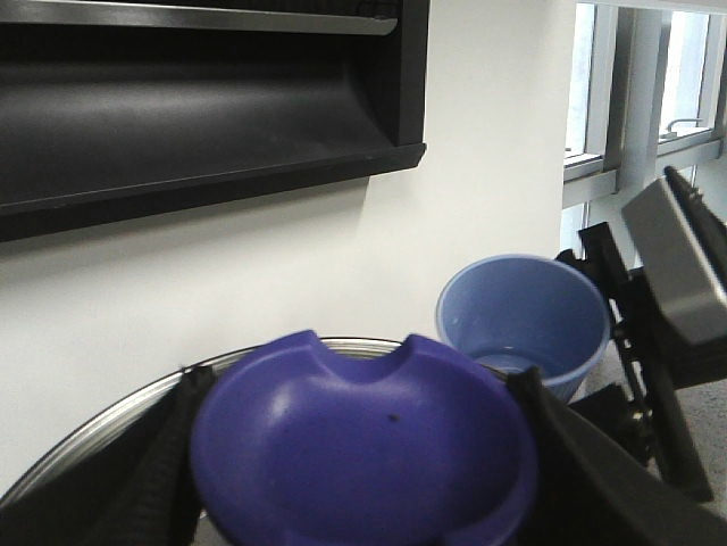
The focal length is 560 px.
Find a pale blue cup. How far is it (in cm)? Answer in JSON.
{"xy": [523, 314], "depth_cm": 34.0}
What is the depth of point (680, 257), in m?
0.242
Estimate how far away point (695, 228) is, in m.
0.243
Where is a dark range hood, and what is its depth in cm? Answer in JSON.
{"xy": [192, 104], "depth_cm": 40.2}
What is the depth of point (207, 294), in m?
0.480
